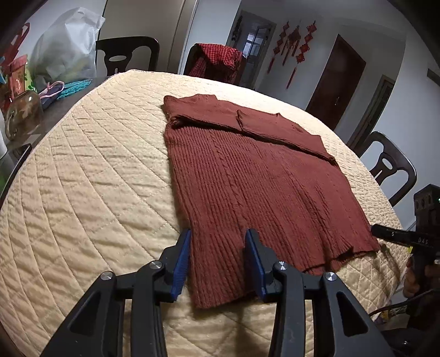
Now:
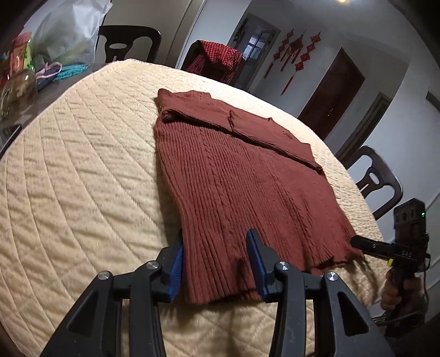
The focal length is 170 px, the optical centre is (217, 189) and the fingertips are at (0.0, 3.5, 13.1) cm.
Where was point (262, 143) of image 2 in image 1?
[273, 139]
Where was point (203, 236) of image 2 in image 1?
[220, 237]
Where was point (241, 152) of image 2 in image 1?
[253, 151]
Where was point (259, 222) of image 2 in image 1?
[277, 218]
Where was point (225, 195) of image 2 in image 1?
[240, 194]
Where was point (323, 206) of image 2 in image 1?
[339, 197]
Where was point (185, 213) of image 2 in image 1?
[199, 216]
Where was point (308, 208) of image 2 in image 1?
[324, 200]
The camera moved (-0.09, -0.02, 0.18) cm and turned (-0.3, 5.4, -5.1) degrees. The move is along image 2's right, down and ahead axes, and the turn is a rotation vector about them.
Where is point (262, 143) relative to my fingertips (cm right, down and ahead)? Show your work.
In image 1: (273, 139)
Lens distortion: small
With the camera's turn undone = (273, 139) rotated by (0.3, -5.4, 5.1) degrees = (260, 144)
Disparity in x = 260 - 262 = -2 px, too small to triangulate
Depth ≈ 28.1 cm
Right of the camera ≈ 7.8 cm
Down from the camera ≈ -8.0 cm
From the fingertips = (right, down, depth) - fingertips = (7.8, -8.0, 28.1) - (0.0, 3.5, 13.1) = (7.8, -11.5, 15.0) cm
Between the fingers? no
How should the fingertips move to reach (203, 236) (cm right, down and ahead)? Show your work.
In image 1: (220, 237)
Lens distortion: small
With the camera's turn undone = (220, 237) rotated by (0.3, -5.4, 5.1) degrees = (200, 236)
Disparity in x = 200 - 203 = -3 px, too small to triangulate
Depth ≈ 12.4 cm
Right of the camera = (x - centre x) · depth / focal length = (203 - 217) · 12.4 / 170 = -1.0 cm
Down from the camera = (y - centre y) · depth / focal length = (236 - 189) · 12.4 / 170 = 3.4 cm
From the fingertips = (right, down, depth) - fingertips = (-1.0, 3.4, 12.4) - (0.0, 3.5, 13.1) = (-1.0, -0.1, -0.7) cm
Between the fingers? yes
